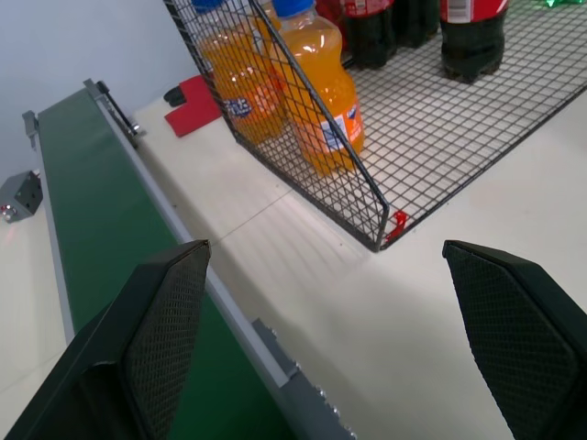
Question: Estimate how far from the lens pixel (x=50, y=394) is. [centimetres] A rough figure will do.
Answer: 6

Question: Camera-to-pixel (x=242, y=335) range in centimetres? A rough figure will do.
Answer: 18

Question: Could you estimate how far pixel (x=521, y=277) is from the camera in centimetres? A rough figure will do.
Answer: 7

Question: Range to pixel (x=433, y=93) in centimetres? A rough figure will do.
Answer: 39

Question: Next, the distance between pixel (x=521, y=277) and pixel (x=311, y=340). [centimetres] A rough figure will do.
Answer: 19

